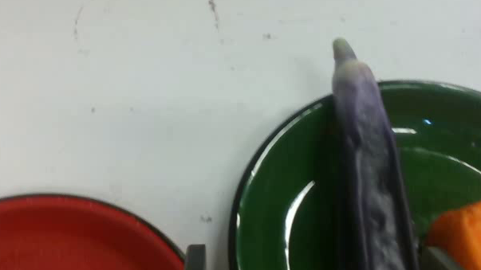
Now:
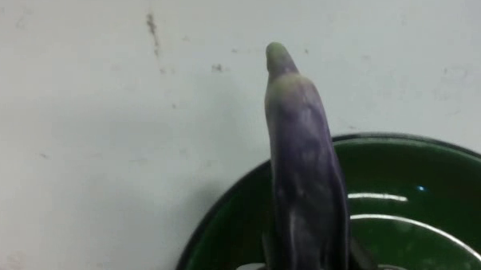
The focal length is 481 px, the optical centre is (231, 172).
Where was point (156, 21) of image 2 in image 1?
[215, 1]
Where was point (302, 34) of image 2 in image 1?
[338, 5]
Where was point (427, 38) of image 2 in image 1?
[448, 4]
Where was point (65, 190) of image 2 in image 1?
[149, 135]
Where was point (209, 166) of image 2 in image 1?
[260, 114]
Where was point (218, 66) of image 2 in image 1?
[268, 35]
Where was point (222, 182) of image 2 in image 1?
[271, 127]
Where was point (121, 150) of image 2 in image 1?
[190, 104]
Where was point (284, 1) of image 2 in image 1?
out of view
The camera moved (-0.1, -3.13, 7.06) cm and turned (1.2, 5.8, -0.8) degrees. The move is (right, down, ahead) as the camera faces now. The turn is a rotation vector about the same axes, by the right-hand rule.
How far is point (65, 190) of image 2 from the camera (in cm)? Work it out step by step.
In image 1: (149, 135)
Lens distortion: small
Without the rotation = (149, 135) rotated by (-1.2, -5.8, 0.8) degrees = (98, 143)
Shift in y = 143 − 190 = -47 px
Pixels from centre = 143 − 172 = -29 px
Depth = (focal length × move down − pixels from centre × move ahead) ÷ shift = (481 × (-3.13) − (-29) × 7.06) ÷ (-47) = (-1505.53 − (-204.74)) ÷ (-47) = -1300.79 ÷ (-47) = 27.7 cm
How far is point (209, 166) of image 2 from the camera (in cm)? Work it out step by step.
In image 1: (260, 114)
Lens distortion: small
Without the rotation = (260, 114) rotated by (-1.2, -5.8, 0.8) degrees = (212, 124)
Shift in y = 124 − 166 = -42 px
Pixels from centre = 124 − 172 = -48 px
Depth = (focal length × move down − pixels from centre × move ahead) ÷ shift = (481 × (-3.13) − (-48) × 7.06) ÷ (-42) = (-1505.53 − (-338.88)) ÷ (-42) = -1166.65 ÷ (-42) = 27.8 cm
